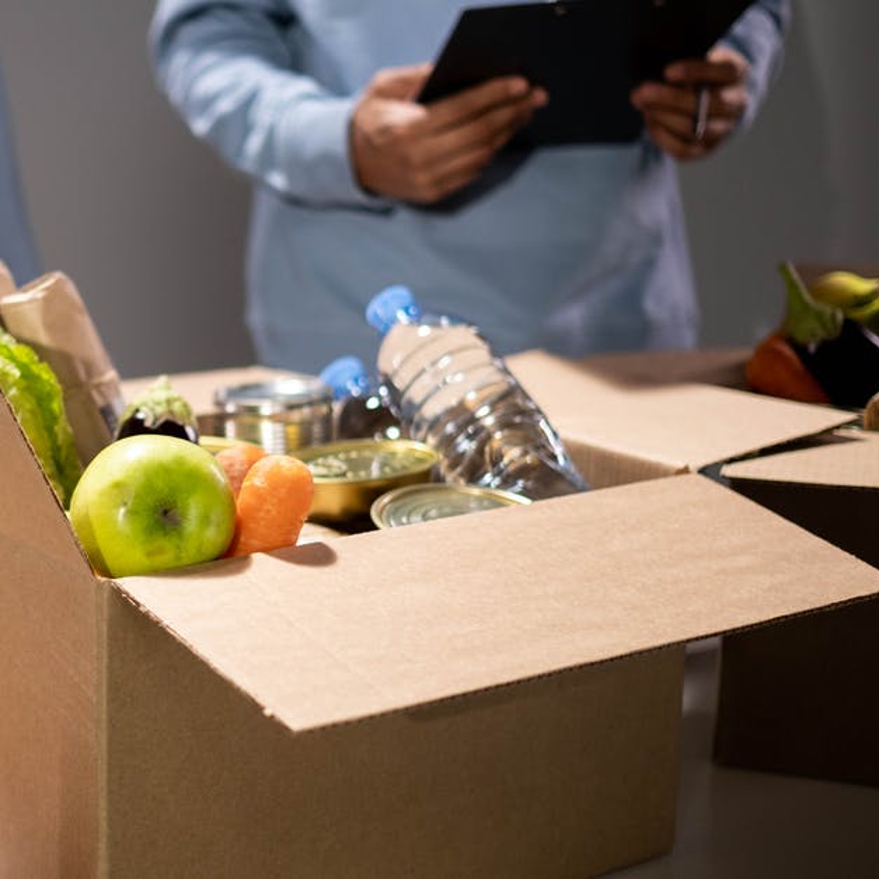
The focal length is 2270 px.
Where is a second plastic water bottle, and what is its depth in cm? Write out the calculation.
Position in the image: (466, 403)
Opposite edges: (370, 302), (555, 495)
Apparent span = √((555 - 370)² + (495 - 302)²) = 267 px
Real span ≈ 19.2 cm
Depth = focal length · real span / apparent span = 2270 · 19.2 / 267 = 163.2 cm
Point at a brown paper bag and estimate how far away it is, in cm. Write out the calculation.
Position in the image: (69, 356)
Opposite edges: (34, 279), (110, 442)
Apparent span = √((110 - 34)² + (442 - 279)²) = 180 px
Real span ≈ 12.2 cm
Depth = focal length · real span / apparent span = 2270 · 12.2 / 180 = 153.9 cm
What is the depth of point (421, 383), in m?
1.66
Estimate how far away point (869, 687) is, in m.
1.62
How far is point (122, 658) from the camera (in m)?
1.27
